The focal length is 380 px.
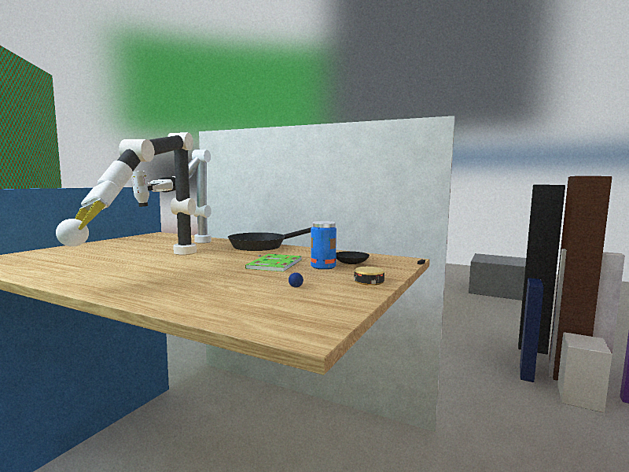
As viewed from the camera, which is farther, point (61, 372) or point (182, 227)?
point (61, 372)

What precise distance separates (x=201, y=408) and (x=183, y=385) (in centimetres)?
27.7

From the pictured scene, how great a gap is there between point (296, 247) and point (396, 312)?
24.13 inches

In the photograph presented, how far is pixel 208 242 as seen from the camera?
1.706 metres

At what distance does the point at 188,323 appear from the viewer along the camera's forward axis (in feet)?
2.482

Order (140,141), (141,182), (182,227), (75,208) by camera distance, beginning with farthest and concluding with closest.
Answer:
(75,208) > (182,227) > (141,182) > (140,141)

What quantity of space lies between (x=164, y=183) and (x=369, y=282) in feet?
2.844

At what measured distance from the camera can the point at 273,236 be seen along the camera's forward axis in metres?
1.707

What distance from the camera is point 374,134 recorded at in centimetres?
178.0

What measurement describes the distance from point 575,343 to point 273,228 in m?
1.742

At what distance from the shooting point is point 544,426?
1876 millimetres

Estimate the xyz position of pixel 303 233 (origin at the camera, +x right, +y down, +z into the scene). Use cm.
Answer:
(-4.7, -1.2, 170.2)

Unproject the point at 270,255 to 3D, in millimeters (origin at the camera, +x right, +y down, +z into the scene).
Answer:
(-159, 69, 1375)

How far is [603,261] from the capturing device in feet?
7.070

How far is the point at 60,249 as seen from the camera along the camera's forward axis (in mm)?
1509

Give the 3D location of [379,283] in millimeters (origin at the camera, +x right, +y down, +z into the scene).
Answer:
(177, 130, 1048)

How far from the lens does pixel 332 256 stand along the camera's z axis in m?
1.223

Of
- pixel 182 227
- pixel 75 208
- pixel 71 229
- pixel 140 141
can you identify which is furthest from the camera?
pixel 75 208

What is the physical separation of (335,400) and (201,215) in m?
1.208

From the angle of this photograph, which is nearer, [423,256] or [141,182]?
[141,182]

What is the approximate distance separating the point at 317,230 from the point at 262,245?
382 millimetres

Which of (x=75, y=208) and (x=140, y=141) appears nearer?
(x=140, y=141)

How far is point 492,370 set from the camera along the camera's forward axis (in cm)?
243.3
